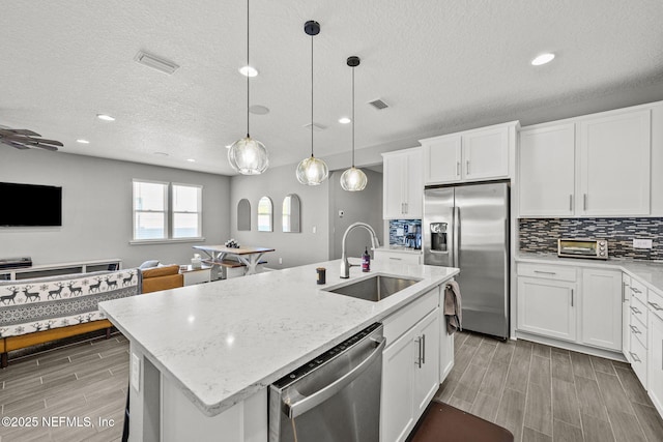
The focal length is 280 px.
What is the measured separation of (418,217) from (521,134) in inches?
60.5

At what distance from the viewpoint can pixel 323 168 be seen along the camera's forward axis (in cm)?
227

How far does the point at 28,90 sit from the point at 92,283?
1.98 meters

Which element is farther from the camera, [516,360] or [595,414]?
[516,360]

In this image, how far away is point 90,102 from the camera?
9.88 ft

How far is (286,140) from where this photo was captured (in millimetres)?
4469

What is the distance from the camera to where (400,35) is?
196 centimetres

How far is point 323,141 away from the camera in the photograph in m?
4.59

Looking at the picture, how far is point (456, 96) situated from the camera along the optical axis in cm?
294

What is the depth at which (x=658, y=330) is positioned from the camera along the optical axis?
5.93 ft

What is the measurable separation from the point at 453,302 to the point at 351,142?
321cm

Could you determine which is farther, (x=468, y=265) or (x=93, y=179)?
(x=93, y=179)

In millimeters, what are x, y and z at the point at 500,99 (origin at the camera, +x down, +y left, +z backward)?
(-1307, -1826, -3018)

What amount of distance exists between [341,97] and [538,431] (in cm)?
313

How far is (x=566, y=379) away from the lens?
2.34 m

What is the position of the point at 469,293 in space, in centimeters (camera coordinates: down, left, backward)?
(84, -160, -324)

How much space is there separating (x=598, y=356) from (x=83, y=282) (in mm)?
5187

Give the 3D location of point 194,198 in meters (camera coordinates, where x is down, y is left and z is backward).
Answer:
(-0.58, 3.52, -7.18)

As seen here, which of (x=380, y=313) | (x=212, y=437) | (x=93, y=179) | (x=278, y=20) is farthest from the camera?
(x=93, y=179)

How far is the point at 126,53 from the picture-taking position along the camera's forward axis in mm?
2141

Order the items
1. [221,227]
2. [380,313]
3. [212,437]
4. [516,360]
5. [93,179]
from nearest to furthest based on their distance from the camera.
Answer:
[212,437] < [380,313] < [516,360] < [93,179] < [221,227]

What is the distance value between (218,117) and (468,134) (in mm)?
3061

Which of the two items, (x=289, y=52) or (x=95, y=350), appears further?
(x=95, y=350)
